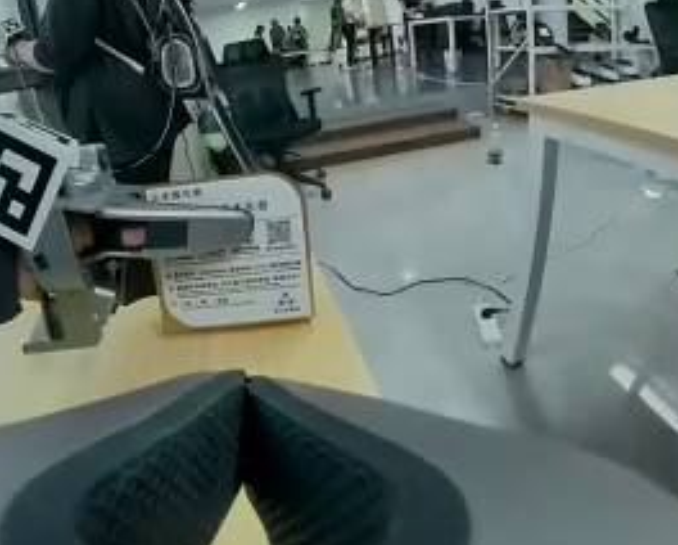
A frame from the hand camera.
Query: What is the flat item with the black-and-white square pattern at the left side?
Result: It looks like a visual marker tag, the kind cameras use for tracking.
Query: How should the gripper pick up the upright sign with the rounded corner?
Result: Grip it gently by its thin edges and keep it upright so it doesn't tip or get scratched.
Query: Compute the depth of the spot at pixel <376, 320> in camera coordinates.
Result: 1.40m
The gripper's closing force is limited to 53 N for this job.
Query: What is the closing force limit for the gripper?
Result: 53 N
Query: need distance the spot at pixel <386, 165> to the card stand at <240, 263>
Result: 2.49m
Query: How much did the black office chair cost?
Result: I can't tell the chair's price from this photo.
Query: the spot at pixel <355, 296> vs the card stand at <240, 263>, which is further away
Result: the spot at pixel <355, 296>
Query: So how far away from us is the spot at pixel <597, 332> in this picture?
Result: 1.24m
